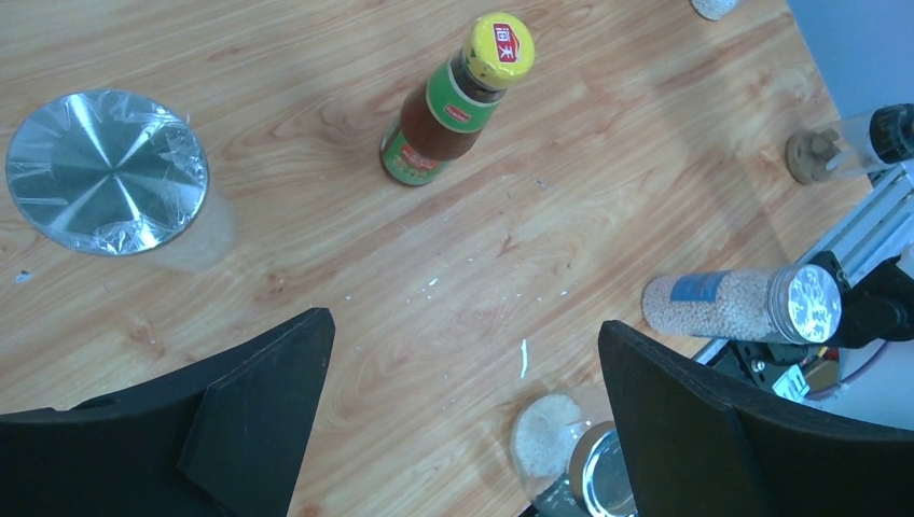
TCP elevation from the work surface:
9.2 in.
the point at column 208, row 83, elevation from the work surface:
0.0 in.
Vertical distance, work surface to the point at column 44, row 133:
6.1 in.
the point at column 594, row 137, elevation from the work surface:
0.0 in.
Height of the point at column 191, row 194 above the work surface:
6.0 in.
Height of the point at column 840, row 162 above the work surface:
1.9 in.
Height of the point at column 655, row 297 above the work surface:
0.7 in.
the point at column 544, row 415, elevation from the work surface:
1.3 in.
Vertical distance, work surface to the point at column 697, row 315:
2.7 in.
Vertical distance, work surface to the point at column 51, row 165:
6.1 in.
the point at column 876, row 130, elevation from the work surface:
3.6 in.
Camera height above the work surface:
14.7 in.
